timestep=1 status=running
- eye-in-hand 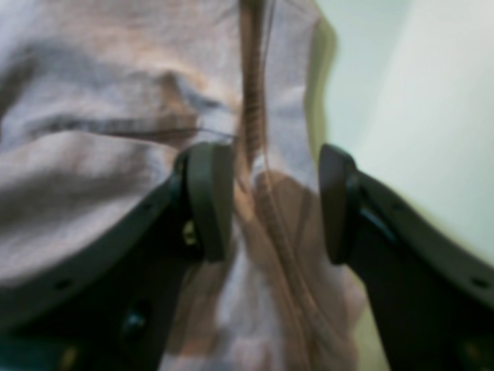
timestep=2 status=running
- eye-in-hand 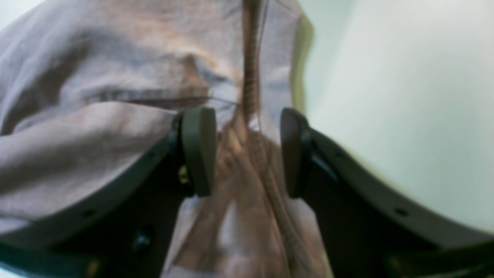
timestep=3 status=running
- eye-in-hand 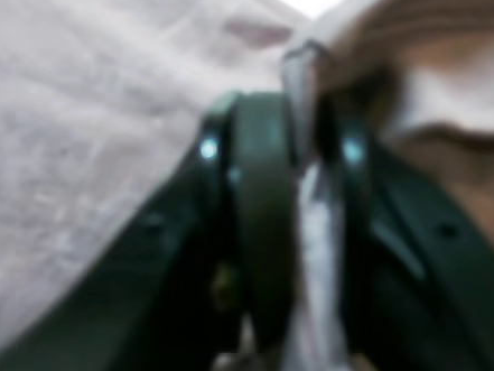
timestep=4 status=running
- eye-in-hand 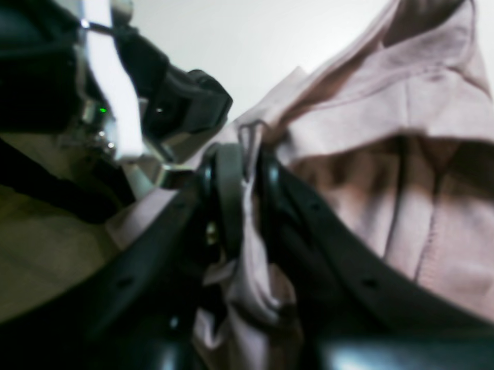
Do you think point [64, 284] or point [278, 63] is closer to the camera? point [278, 63]
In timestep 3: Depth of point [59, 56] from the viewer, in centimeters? 23.5 cm
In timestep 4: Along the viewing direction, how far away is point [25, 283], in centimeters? 100.5 cm
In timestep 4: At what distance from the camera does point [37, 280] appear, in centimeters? 100.2 cm
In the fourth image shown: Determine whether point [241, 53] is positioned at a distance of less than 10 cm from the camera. no
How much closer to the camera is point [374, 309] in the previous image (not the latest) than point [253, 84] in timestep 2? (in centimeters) 5.2 cm
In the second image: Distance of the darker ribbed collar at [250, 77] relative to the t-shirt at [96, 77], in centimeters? 9.1 cm
